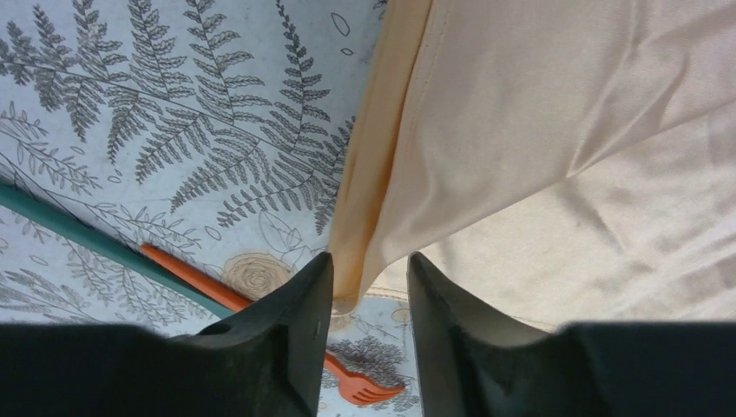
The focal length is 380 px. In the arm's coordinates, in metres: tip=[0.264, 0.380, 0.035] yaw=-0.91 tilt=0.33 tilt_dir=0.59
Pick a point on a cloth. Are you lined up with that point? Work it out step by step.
Cloth: pixel (561, 182)
Where the gripper would land: (368, 228)
Gap right in the picture: about 0.086 m
Gap up in the picture: about 0.017 m
Picture right, in the arm's axes = (cos(yaw), sin(yaw)) = (cos(-0.91), sin(-0.91)) = (0.614, -0.790)
Picture up, in the arm's axes = (-sin(yaw), cos(yaw)) = (0.790, 0.614)
Move = gap right * picture right + gap up * picture up = 0.086 * (0.614, -0.790) + 0.017 * (0.790, 0.614) = (0.066, -0.058) m
Goal = tip + move = (0.264, 0.380) + (0.066, -0.058) = (0.330, 0.322) m
Length of the move = sqrt(0.066^2 + (-0.058)^2) = 0.088 m
Lined up (within 0.02 m)? 0.088 >= 0.02, so no
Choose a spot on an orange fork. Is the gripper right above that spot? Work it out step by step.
Orange fork: pixel (361, 391)
Where the gripper would land: (368, 228)
Gap right in the picture: about -0.006 m
Gap up in the picture: about -0.114 m
Picture right, in the arm's axes = (cos(yaw), sin(yaw)) = (cos(-0.91), sin(-0.91)) = (0.614, -0.790)
Picture up, in the arm's axes = (-sin(yaw), cos(yaw)) = (0.790, 0.614)
Move = gap right * picture right + gap up * picture up = -0.006 * (0.614, -0.790) + (-0.114) * (0.790, 0.614) = (-0.094, -0.065) m
Goal = tip + move = (0.264, 0.380) + (-0.094, -0.065) = (0.170, 0.315) m
Length of the move = sqrt((-0.094)^2 + (-0.065)^2) = 0.114 m
Lined up (within 0.02 m)? 0.114 >= 0.02, so no
